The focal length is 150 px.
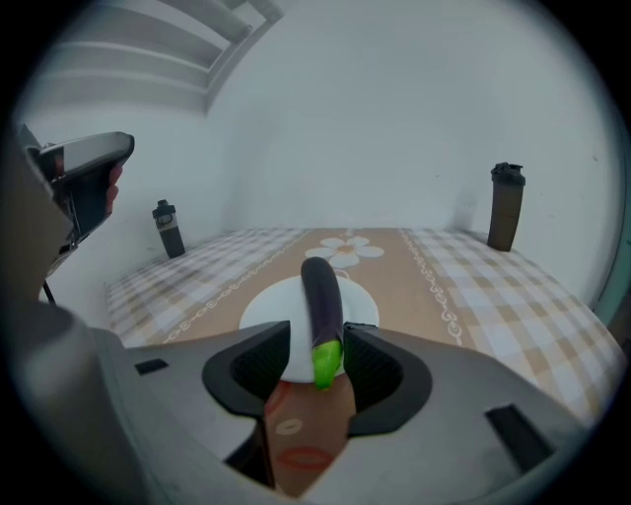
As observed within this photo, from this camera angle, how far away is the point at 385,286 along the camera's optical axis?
21.3 centimetres

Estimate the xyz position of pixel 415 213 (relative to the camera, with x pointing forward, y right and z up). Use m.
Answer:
(0.446, 0.338, 0.128)

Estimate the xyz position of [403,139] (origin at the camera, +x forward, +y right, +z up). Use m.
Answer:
(0.370, 0.279, 0.357)

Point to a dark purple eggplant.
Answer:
[322, 297]

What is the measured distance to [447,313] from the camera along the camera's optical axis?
0.468 feet

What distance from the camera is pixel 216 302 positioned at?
21.1 cm

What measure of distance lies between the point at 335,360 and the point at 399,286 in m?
0.16

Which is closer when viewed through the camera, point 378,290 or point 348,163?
point 378,290

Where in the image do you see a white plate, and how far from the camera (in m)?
(268, 307), 0.186 m

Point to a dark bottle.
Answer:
(169, 230)

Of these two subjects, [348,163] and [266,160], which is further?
[266,160]

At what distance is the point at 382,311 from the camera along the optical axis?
0.17m

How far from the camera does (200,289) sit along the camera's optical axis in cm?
24.5

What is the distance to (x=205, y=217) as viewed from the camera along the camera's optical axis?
0.68m

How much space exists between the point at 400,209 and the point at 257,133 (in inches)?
25.47

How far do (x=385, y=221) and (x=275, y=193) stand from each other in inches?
17.48

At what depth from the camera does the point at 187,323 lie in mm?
165

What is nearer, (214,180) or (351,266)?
(351,266)

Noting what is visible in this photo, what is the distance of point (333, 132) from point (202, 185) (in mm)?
700

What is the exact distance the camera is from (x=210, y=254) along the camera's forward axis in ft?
1.37
